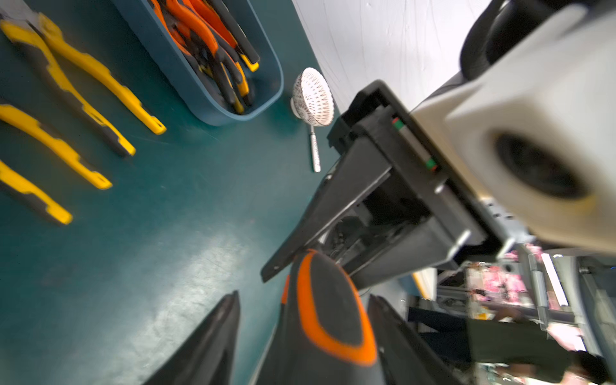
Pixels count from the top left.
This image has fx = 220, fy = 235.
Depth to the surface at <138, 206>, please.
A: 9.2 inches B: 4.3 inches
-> A
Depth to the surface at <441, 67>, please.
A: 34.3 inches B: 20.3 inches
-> B
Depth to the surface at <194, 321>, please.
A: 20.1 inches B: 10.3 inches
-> B
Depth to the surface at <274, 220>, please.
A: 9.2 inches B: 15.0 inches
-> B
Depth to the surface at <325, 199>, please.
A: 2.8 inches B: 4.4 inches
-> B
